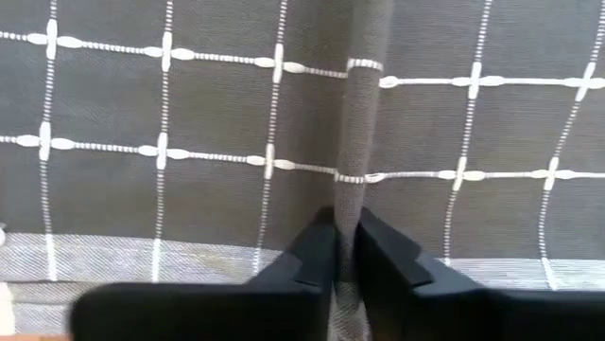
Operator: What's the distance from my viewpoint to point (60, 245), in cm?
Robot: It's 10.9 centimeters away.
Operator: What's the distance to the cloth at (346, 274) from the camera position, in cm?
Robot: The camera is 9.3 centimeters from the cloth at (346, 274).
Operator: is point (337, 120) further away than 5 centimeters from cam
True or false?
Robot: true
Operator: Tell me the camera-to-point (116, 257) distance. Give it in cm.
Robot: It's 11.0 centimeters away.
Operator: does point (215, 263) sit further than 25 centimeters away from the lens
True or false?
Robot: false
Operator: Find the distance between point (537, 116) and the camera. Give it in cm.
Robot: 10.7 centimeters, roughly.
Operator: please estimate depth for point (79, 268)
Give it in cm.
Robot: Maybe 10.9 centimeters.
